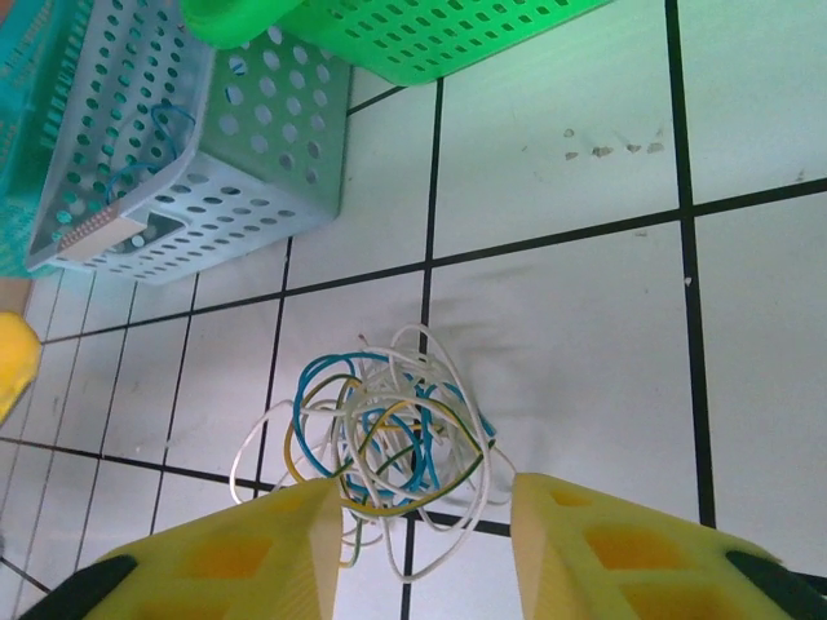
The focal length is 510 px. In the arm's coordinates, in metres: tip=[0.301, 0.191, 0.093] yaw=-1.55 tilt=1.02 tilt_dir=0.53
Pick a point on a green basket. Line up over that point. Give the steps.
Green basket: at (411, 41)
Where the gripper would land: (594, 505)
Offset right in the picture ≈ -0.031 m
Offset up in the picture ≈ 0.174 m
Picture right, in the arm's axes = (cos(yaw), sin(yaw)) = (cos(-1.55), sin(-1.55)) = (0.021, -1.000)
Picture up, in the arm's axes = (-sin(yaw), cos(yaw)) = (1.000, 0.021)
Move = offset right · picture right + offset up · picture up = -0.031 · (0.021, -1.000) + 0.174 · (1.000, 0.021) = (0.173, 0.035) m
Target = tip + move = (0.301, 0.191) + (0.173, 0.035) = (0.474, 0.226) m
Length of the move = √(0.173² + 0.035²) = 0.177 m
Lined up before the move (within 0.02 m)? 0.177 ≥ 0.02, so no
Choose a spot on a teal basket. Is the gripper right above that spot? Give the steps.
Teal basket: at (58, 32)
Where the gripper would land: (594, 505)
Offset right in the picture ≈ -0.287 m
Offset up in the picture ≈ 0.312 m
Picture right, in the arm's axes = (cos(yaw), sin(yaw)) = (cos(-1.55), sin(-1.55)) = (0.021, -1.000)
Picture up, in the arm's axes = (-sin(yaw), cos(yaw)) = (1.000, 0.021)
Move = offset right · picture right + offset up · picture up = -0.287 · (0.021, -1.000) + 0.312 · (1.000, 0.021) = (0.306, 0.294) m
Target = tip + move = (0.301, 0.191) + (0.306, 0.294) = (0.607, 0.485) m
Length of the move = √(0.306² + 0.294²) = 0.424 m
Lined up (within 0.02 m)? 0.424 ≥ 0.02, so no
